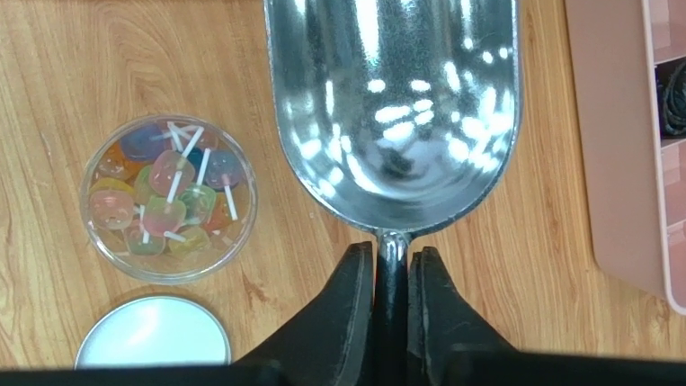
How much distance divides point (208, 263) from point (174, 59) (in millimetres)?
118

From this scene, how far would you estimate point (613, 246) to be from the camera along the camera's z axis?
1.435 ft

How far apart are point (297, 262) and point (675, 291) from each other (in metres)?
0.284

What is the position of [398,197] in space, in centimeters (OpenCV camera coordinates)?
(1.3, 0.1, 12.8)

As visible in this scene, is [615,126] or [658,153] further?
[615,126]

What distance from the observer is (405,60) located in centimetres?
12.4

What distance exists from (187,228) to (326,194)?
0.670 feet

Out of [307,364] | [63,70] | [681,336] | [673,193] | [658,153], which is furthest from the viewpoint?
[681,336]

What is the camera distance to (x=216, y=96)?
346 mm

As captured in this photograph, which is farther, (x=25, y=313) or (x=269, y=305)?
(x=269, y=305)

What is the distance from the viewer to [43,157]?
320 millimetres

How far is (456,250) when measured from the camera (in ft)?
1.382

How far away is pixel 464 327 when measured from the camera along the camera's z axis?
9.0 cm

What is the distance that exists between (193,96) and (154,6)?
0.052 meters

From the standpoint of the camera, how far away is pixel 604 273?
47.8 centimetres

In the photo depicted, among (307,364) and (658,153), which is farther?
(658,153)

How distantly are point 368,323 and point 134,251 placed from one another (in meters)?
0.246

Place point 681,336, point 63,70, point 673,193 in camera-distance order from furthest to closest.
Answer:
1. point 681,336
2. point 673,193
3. point 63,70

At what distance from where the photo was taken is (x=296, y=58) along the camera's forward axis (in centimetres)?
12.9

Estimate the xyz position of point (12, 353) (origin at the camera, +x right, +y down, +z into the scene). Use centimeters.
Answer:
(-17.9, 8.7, 32.8)

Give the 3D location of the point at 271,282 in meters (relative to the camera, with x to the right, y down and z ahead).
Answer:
(-0.045, 0.057, 0.375)

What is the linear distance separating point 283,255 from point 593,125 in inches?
9.75

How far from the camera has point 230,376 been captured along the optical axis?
1.33 inches
